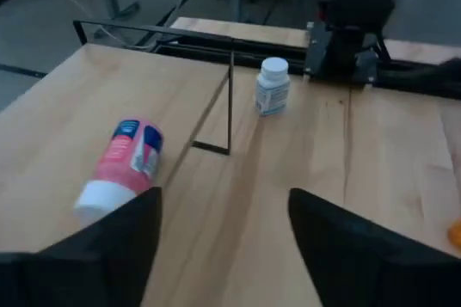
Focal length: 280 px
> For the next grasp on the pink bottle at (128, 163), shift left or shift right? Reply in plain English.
With respect to the fingers, the pink bottle at (128, 163) is located on the left.
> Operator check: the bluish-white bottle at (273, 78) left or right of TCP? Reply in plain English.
Relative to the gripper, the bluish-white bottle at (273, 78) is on the right.
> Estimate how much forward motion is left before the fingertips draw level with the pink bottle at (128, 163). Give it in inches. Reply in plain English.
The along-axis distance from the fingertips to the pink bottle at (128, 163) works out to 3 in.
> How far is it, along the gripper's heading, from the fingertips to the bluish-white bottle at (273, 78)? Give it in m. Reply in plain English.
To be level with the bluish-white bottle at (273, 78), the gripper must still advance 0.34 m.
